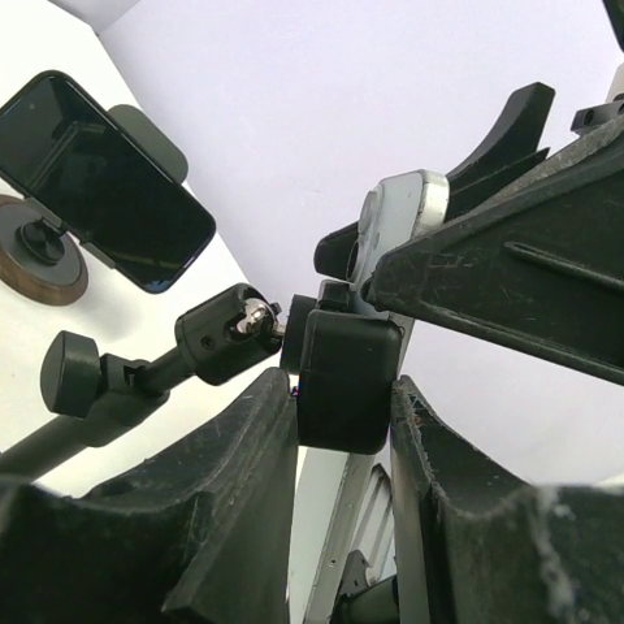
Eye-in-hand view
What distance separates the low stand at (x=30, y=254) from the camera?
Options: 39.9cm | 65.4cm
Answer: 39.9cm
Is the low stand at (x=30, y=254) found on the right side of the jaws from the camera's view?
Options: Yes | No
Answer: No
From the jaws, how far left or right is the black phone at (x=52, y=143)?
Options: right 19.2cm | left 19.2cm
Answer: left 19.2cm
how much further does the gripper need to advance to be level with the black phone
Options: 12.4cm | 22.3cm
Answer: 22.3cm
